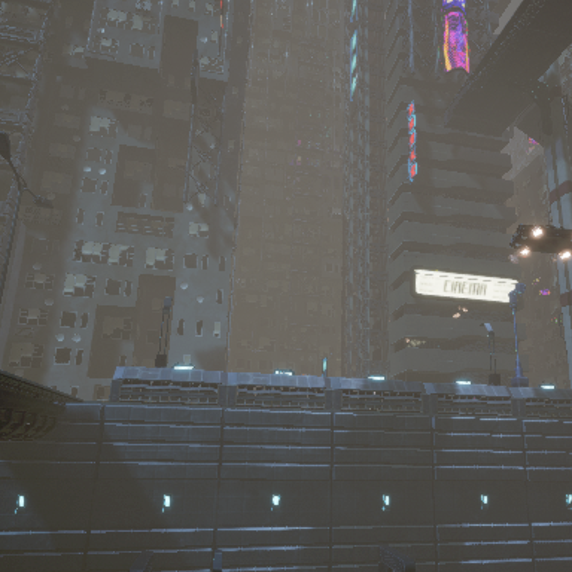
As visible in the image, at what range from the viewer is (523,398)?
93.9 ft

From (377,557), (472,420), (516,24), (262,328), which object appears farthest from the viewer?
(262,328)

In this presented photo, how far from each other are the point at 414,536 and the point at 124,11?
1920 inches

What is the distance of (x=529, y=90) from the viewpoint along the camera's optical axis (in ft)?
135

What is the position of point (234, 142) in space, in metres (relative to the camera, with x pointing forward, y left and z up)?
(47.32, 4.64, 13.40)

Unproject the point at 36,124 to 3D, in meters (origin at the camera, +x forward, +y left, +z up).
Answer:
(43.22, 20.62, 13.23)

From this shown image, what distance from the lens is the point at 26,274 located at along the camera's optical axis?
40532 millimetres

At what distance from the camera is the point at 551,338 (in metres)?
53.7

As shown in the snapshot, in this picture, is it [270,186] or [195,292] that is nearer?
[195,292]

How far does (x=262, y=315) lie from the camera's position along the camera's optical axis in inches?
2616

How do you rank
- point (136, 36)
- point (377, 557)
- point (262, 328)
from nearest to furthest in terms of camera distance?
point (377, 557) → point (136, 36) → point (262, 328)

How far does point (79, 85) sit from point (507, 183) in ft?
136

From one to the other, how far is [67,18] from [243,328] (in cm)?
3939

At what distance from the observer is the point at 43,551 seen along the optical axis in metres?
22.4

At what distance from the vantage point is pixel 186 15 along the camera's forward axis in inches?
1863

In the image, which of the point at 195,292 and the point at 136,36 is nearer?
the point at 195,292

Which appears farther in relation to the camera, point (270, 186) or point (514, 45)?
point (270, 186)

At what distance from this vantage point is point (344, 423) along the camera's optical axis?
85.4 feet

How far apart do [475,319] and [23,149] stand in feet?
136

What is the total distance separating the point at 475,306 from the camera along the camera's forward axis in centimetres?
4327

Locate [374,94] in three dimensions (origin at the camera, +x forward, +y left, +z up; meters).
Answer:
(58.40, -10.84, 22.51)

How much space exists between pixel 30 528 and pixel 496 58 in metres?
45.6

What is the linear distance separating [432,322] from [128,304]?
2613 cm
